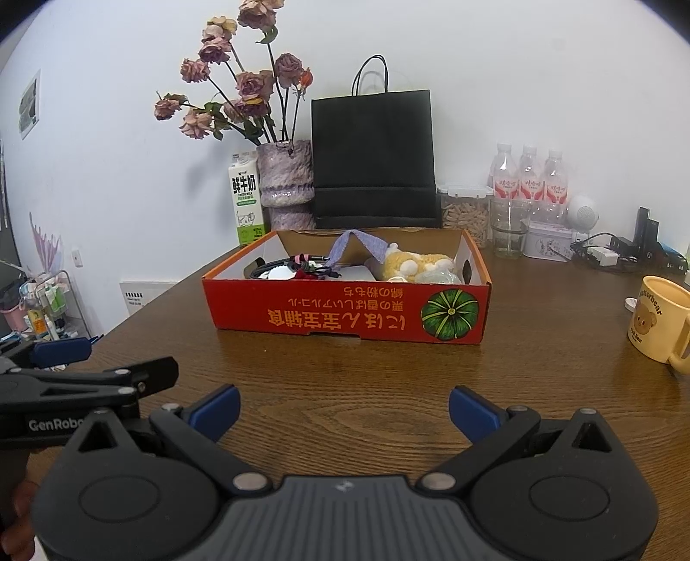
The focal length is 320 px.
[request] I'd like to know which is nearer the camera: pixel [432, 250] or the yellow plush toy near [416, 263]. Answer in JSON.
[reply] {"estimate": "yellow plush toy near [416, 263]"}
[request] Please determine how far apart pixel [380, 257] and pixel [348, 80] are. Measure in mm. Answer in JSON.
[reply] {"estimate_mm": 513}
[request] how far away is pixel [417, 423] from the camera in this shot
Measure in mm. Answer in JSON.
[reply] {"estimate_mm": 240}
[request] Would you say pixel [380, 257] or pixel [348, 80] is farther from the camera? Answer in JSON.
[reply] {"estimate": "pixel [348, 80]"}
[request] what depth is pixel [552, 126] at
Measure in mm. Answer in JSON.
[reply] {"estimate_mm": 526}
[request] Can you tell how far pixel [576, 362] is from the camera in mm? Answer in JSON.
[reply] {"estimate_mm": 276}
